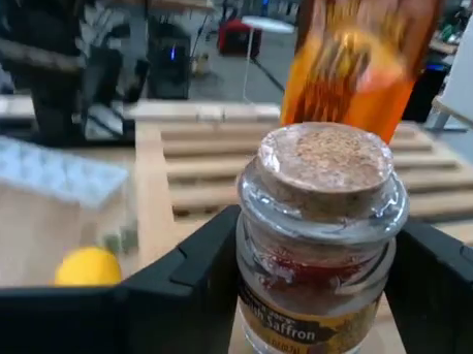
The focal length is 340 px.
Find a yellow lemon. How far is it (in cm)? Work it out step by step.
Location: (88, 267)
Opposite edges: (60, 266), (119, 266)
Apparent span = 119 - 60 = 59 px
Physical span ≈ 4.6 cm
Depth = focal length · physical span / apparent span = 340 · 4.6 / 59 = 26.5 cm
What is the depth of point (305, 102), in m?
0.165
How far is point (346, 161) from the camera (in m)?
0.072
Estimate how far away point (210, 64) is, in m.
3.540
